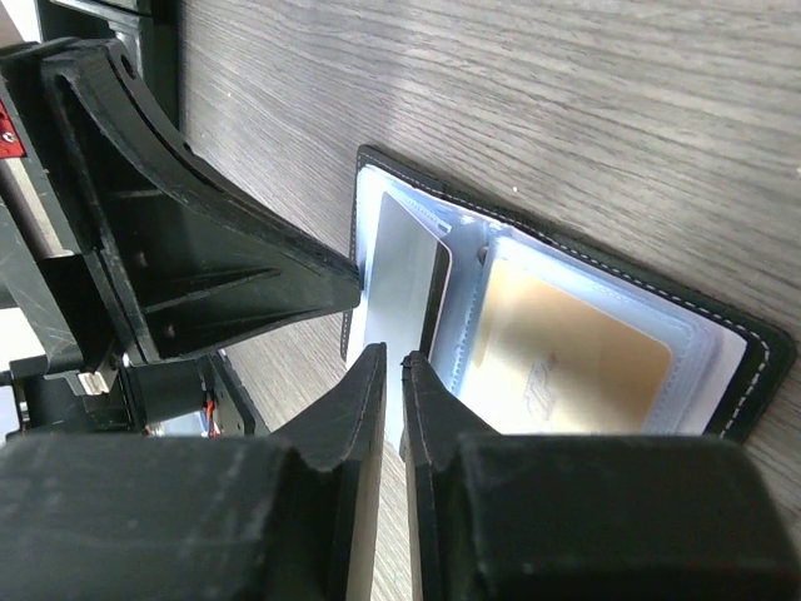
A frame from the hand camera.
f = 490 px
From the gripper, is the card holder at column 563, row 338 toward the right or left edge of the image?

right

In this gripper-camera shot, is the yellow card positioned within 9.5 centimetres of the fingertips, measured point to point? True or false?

true

